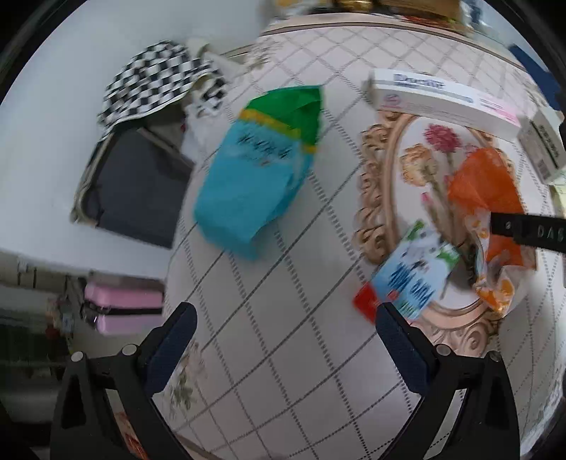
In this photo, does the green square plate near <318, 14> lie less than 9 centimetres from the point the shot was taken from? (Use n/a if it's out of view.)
n/a

Point to a blue-and-green bag. (Use n/a if it's out of view.)
<255, 177>

